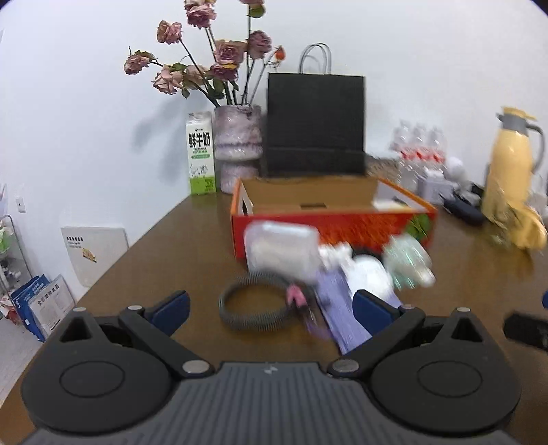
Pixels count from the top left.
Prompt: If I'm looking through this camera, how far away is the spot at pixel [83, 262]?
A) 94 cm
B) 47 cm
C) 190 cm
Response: A

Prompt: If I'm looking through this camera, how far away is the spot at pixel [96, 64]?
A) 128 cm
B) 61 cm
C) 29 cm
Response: B

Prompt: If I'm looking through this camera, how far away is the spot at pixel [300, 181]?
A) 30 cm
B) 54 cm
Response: B

